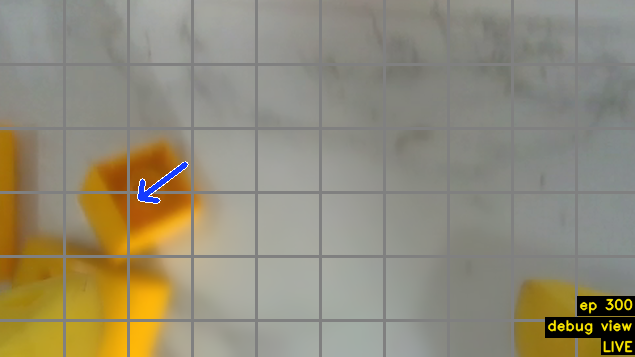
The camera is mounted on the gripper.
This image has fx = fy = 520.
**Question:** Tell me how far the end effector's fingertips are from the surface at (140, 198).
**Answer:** around 11.3 cm

